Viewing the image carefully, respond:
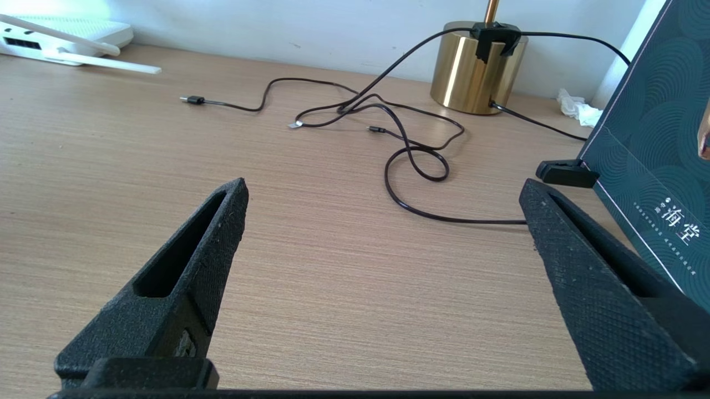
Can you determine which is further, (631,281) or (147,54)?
(147,54)

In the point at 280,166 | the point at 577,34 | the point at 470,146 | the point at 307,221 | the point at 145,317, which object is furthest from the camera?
the point at 577,34

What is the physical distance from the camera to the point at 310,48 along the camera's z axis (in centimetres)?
60.3

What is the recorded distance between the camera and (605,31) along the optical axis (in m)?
0.54

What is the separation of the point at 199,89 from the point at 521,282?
18.74 inches

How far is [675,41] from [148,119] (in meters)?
0.55

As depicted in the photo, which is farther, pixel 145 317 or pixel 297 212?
pixel 297 212

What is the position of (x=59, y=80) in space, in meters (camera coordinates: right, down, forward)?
(-0.407, -0.166, 0.484)

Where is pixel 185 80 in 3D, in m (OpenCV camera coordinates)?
(-0.254, -0.179, 0.527)

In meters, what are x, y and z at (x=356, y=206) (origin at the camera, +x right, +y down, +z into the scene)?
(-0.001, 0.005, 0.340)

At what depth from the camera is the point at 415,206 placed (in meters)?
0.35

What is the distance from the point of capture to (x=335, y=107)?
504 millimetres

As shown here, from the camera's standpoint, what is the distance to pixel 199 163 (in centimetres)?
37.1

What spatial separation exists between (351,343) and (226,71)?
492 millimetres

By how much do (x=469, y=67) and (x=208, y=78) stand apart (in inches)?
15.03

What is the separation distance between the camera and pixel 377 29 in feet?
1.88

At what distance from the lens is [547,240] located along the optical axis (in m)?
0.11

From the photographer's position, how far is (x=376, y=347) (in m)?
0.23

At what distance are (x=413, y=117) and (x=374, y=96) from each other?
79mm

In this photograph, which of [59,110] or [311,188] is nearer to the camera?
[311,188]

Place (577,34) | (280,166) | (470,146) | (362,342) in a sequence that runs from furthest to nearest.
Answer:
(577,34) → (470,146) → (280,166) → (362,342)

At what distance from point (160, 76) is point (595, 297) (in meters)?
0.60

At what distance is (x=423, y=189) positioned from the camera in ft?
1.23
